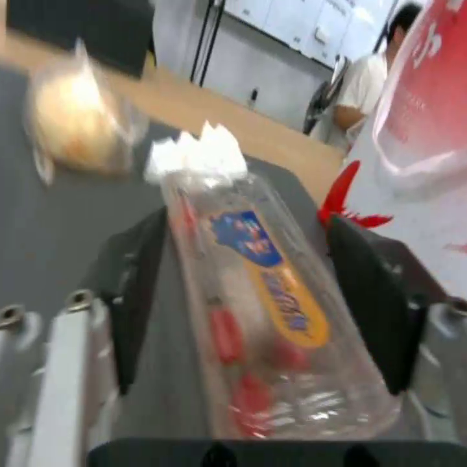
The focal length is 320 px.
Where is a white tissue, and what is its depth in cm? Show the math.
Pixel: (213, 154)
Edges: (150, 154), (239, 148)
Apparent size = √((239 − 150)² + (154 − 148)²) = 89 px
Physical size ≈ 8.7 cm
Distance from the camera = focal length × physical size / apparent size = 320 × 8.7 / 89 = 31.3 cm
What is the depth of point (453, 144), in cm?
24.4
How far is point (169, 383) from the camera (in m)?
0.179
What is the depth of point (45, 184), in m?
0.247
